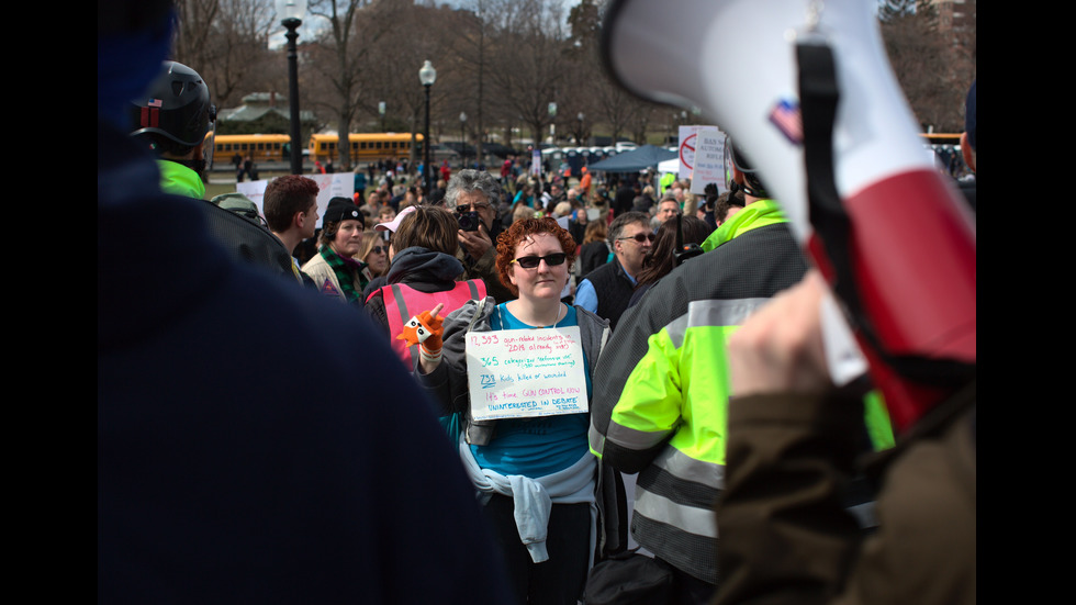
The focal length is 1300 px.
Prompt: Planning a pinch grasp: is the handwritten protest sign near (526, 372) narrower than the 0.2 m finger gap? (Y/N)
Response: N

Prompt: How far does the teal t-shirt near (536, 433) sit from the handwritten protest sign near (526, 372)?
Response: Approximately 0.19 m

